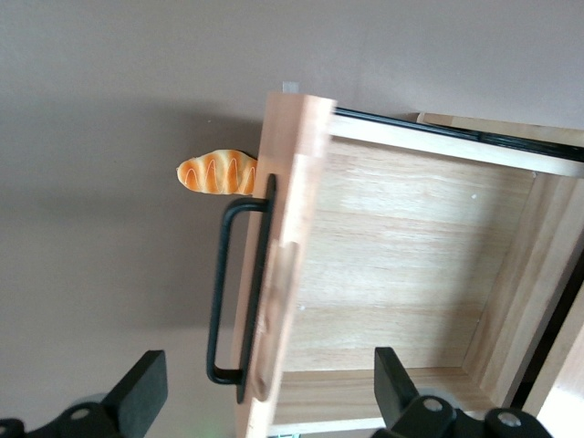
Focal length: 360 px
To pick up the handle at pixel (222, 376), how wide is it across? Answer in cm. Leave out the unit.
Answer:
3.6
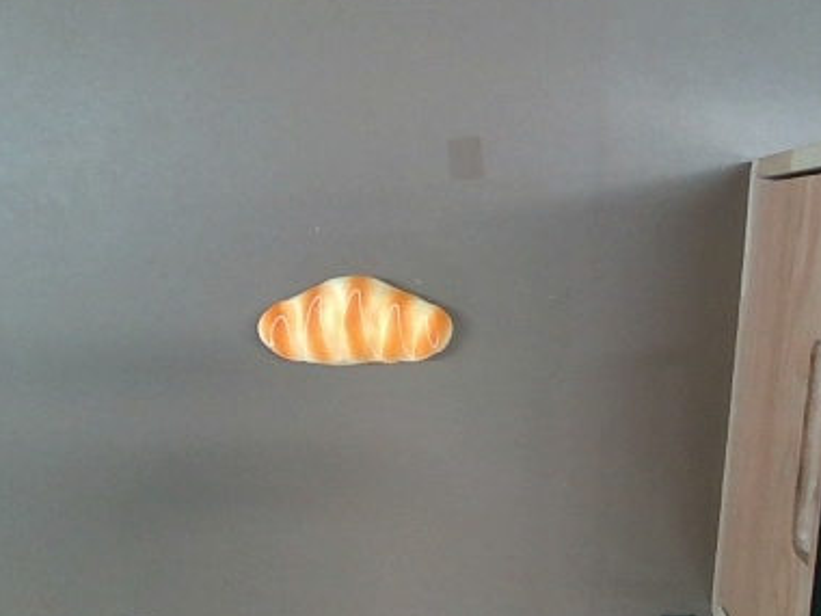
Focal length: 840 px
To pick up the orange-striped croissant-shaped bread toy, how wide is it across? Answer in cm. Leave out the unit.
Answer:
6.1
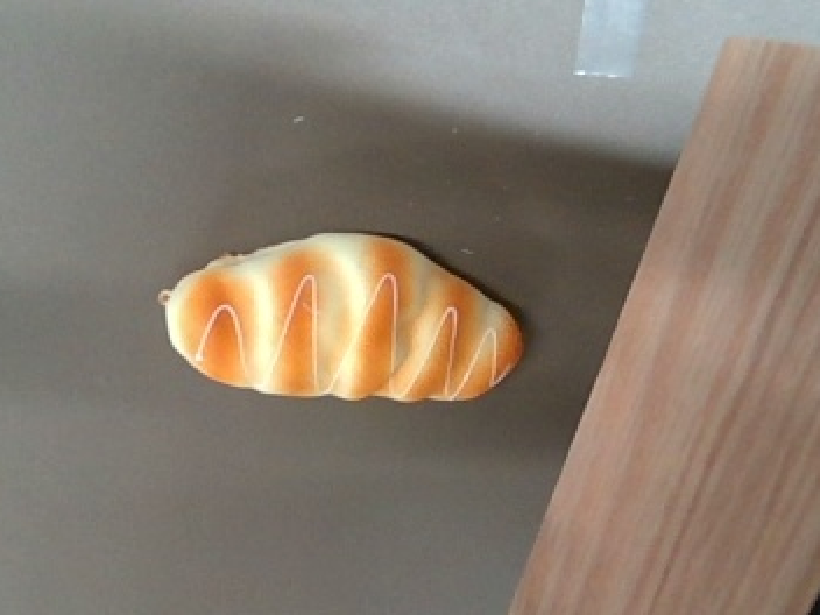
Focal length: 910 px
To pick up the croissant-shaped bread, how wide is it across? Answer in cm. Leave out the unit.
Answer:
5.9
